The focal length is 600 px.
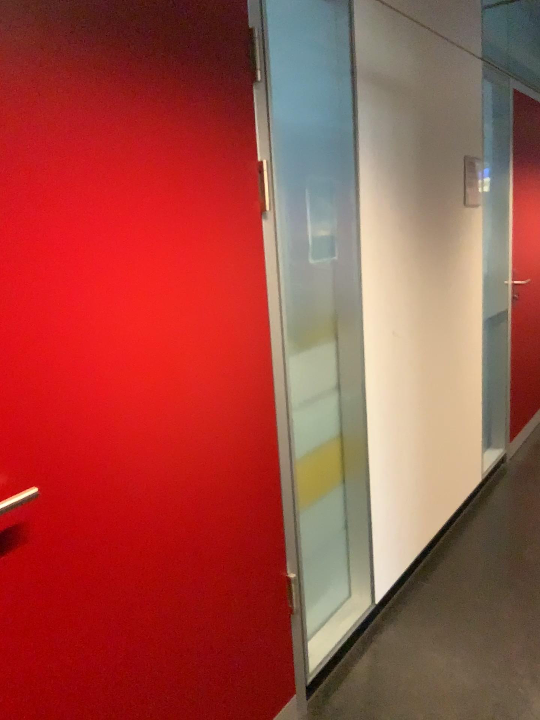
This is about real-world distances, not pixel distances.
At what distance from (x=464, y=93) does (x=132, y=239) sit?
209 cm

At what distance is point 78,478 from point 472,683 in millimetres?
1506

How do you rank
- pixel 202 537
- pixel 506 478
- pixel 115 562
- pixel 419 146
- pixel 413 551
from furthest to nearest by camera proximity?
pixel 506 478 > pixel 413 551 > pixel 419 146 > pixel 202 537 > pixel 115 562

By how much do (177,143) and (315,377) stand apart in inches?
37.1

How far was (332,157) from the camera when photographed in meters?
1.98

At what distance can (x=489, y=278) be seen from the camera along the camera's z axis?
338 centimetres

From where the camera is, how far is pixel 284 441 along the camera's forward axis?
1697 mm

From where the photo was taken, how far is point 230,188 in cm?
143

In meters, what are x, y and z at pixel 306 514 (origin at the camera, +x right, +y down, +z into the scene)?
(0.12, 0.53, 1.99)

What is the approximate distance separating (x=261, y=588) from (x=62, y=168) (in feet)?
3.88

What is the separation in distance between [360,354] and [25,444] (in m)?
1.23

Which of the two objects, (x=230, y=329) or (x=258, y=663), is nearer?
(x=230, y=329)

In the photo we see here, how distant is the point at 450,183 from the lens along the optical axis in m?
2.59

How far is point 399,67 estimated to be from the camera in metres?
2.14

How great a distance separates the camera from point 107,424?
1.18 meters

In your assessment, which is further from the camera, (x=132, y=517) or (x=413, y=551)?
(x=413, y=551)

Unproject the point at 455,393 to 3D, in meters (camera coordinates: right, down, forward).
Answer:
(0.88, 0.20, 2.85)

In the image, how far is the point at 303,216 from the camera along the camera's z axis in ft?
6.54

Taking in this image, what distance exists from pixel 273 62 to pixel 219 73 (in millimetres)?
386

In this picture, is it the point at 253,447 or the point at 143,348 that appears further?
the point at 253,447

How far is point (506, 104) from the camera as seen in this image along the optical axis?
3209 millimetres

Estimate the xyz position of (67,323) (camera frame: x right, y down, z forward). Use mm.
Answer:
(-364, -52, 1091)

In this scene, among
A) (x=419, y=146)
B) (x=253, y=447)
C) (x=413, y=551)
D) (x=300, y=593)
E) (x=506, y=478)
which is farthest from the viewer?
(x=506, y=478)
